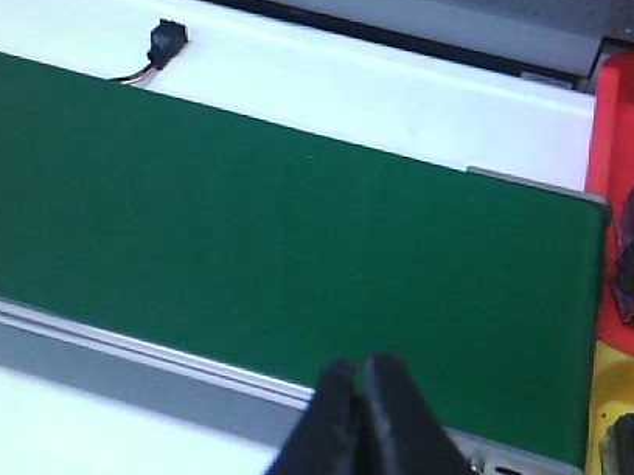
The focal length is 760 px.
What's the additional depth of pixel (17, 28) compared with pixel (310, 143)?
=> My estimate is 15.8cm.
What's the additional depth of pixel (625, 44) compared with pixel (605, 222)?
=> My estimate is 13.6cm.
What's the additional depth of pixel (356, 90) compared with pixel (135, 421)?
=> My estimate is 15.3cm.
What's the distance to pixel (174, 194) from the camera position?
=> Somewhere near 39.0cm.
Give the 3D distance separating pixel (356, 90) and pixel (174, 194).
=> 20.2cm or so.
